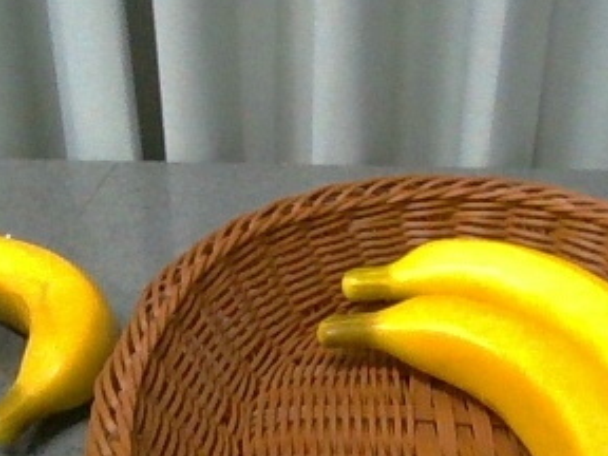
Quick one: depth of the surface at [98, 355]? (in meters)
0.360 meters.
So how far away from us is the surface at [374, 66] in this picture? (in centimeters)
64.6 centimeters.
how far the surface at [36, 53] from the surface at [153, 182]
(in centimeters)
15.6 centimeters.
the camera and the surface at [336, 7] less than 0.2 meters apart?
No.
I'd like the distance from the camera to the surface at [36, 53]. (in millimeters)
669 millimeters.
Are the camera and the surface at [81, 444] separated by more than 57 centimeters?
No.
